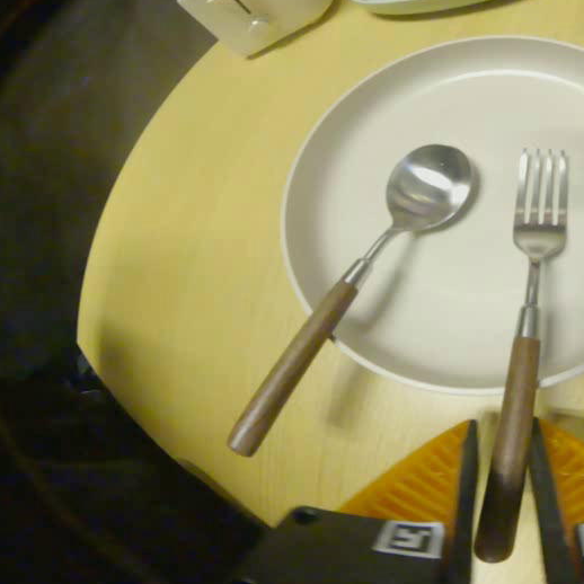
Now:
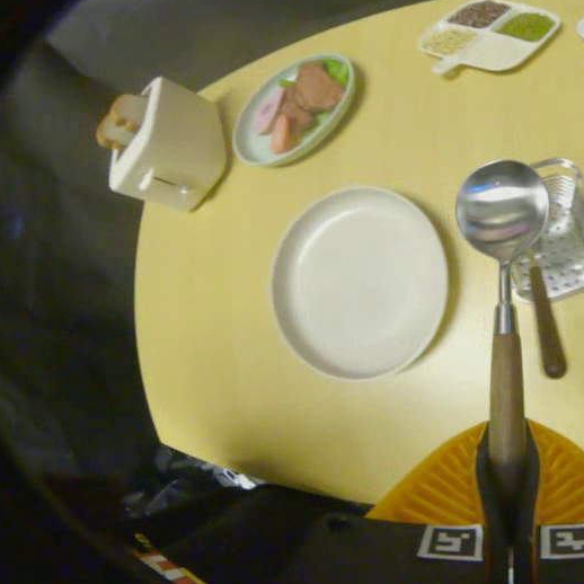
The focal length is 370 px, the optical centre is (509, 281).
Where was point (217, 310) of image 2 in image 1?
[208, 179]
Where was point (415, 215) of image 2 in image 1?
out of view
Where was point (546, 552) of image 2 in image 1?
on the gripper
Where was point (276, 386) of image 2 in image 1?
[235, 322]
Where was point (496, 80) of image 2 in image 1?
out of view
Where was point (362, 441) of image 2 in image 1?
[350, 473]
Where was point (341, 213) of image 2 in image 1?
[483, 75]
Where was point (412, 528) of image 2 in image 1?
on the gripper
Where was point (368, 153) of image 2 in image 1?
[548, 29]
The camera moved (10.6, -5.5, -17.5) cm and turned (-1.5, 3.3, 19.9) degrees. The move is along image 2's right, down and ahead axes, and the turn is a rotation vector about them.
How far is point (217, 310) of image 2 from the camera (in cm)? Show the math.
Match in image 1: (208, 179)
Lens distortion: too large to triangulate
Estimated depth ≈ 38.4 cm
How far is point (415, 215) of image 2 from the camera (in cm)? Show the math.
Match in image 1: out of view, so can't triangulate
Estimated depth ≈ 35.2 cm
